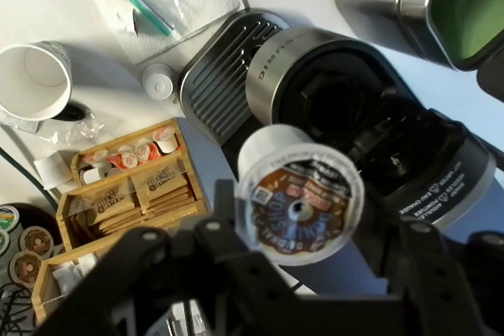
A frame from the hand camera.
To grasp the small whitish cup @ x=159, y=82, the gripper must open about 0.045 m.
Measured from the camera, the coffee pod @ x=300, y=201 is 0.152 m away.
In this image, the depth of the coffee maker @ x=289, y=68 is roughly 0.339 m.
